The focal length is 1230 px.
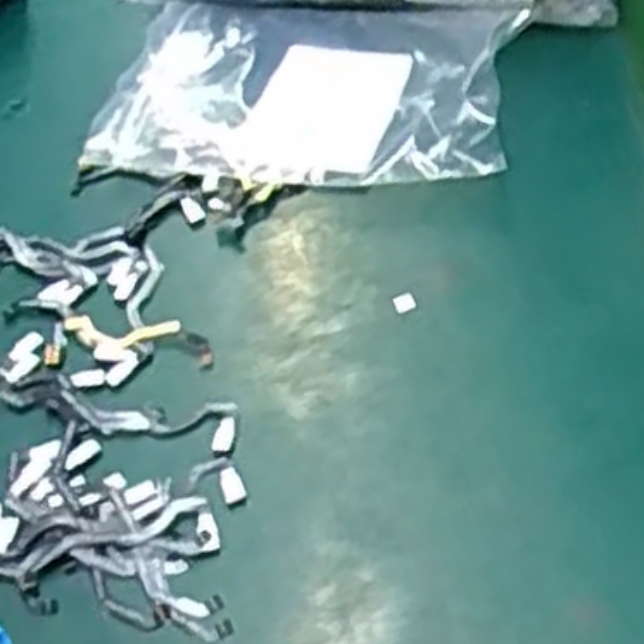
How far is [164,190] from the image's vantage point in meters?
0.43

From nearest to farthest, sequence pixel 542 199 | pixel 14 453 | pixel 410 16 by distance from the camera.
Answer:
pixel 14 453
pixel 542 199
pixel 410 16

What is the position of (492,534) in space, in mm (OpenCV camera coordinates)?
(47, 58, 337)

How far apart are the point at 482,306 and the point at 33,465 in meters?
0.14

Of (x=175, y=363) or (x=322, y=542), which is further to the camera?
(x=175, y=363)

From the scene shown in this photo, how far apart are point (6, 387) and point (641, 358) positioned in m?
0.19

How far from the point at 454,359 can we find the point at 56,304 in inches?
5.13

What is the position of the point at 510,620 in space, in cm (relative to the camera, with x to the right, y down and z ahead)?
(4.9, 7.7, 32.1)

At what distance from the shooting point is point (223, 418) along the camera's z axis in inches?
14.39

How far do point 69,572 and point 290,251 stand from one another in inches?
5.05

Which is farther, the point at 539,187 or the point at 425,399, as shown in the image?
the point at 539,187

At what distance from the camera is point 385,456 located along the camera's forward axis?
0.35 metres

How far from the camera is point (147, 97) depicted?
44.9 centimetres

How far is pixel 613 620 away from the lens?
319mm

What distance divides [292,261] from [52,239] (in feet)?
0.27

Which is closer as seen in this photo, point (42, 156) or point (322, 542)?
point (322, 542)

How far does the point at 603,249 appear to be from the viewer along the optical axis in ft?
1.27

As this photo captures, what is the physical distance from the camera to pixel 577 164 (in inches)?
16.28

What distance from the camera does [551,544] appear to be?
1.097ft

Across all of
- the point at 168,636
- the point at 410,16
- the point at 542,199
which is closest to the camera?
the point at 168,636

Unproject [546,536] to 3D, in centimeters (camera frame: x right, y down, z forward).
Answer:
(6.1, 5.8, 33.6)

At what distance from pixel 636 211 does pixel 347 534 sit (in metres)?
0.14

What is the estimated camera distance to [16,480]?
35.8 cm
